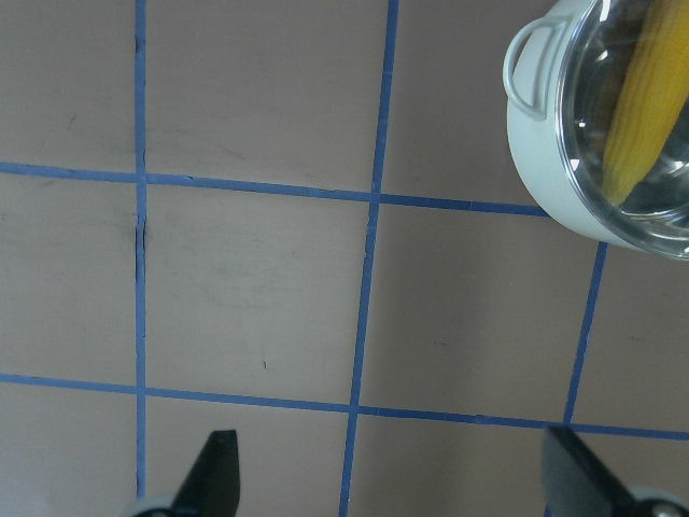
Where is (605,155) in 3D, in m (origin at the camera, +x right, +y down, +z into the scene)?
(0.222, -0.089, 0.432)

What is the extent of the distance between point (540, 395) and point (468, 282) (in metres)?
0.156

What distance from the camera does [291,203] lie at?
51.4 centimetres

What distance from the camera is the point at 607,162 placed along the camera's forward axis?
431 mm

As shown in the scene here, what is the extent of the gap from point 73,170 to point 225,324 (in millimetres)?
223

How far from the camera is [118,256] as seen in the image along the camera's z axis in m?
0.530

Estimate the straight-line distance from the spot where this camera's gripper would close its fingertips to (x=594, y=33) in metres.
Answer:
0.337

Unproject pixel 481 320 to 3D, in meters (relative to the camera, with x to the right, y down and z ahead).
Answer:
(0.143, 0.068, 0.538)

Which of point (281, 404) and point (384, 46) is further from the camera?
point (281, 404)

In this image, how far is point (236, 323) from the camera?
1.781 ft

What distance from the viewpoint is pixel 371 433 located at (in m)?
0.568

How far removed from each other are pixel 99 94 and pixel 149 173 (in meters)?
0.090

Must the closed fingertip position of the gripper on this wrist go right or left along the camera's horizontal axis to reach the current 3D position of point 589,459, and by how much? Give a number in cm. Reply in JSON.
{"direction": "right", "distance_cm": 4.8}

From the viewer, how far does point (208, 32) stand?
0.481m

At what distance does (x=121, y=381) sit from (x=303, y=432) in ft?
0.699

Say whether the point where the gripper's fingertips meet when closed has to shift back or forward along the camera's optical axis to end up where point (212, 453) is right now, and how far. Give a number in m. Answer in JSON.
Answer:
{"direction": "back", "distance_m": 0.032}

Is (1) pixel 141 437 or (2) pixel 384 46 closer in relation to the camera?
(2) pixel 384 46

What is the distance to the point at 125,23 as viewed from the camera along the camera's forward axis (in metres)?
0.480

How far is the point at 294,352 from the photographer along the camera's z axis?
54.9 centimetres

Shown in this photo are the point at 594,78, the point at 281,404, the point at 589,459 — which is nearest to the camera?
the point at 589,459

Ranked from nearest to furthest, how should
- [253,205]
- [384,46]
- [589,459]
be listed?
[589,459] < [384,46] < [253,205]

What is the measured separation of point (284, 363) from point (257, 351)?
0.032m

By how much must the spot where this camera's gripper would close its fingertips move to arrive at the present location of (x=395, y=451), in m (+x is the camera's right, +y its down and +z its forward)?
(0.041, 0.165, 0.412)

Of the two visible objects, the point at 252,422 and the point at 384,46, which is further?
the point at 252,422

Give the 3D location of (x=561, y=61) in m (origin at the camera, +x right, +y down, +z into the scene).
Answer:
(0.152, -0.140, 0.357)

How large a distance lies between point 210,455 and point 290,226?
40.0 centimetres

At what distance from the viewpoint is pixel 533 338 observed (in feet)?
1.775
